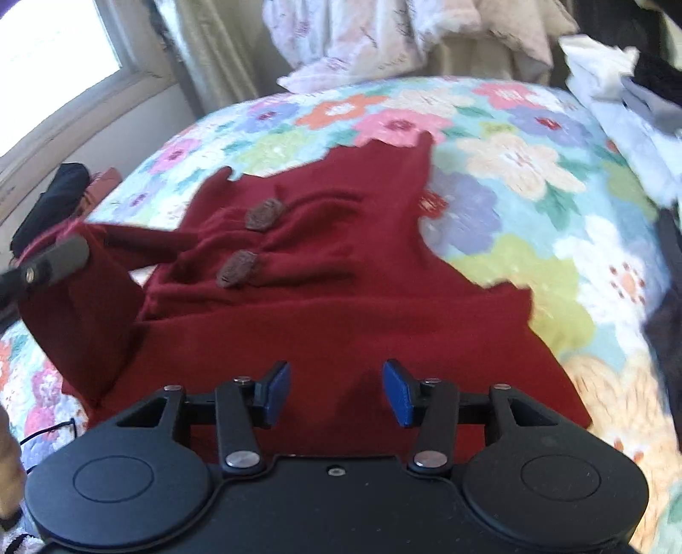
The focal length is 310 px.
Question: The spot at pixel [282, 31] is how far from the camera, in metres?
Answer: 0.769

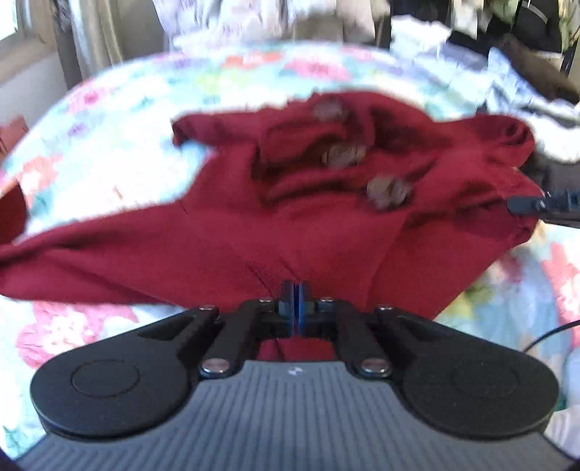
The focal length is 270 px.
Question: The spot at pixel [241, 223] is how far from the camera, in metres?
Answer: 0.220

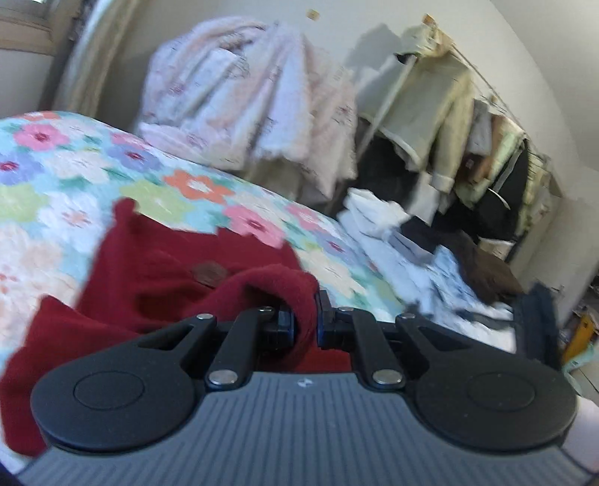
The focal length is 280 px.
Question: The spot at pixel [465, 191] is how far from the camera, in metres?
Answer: 1.410

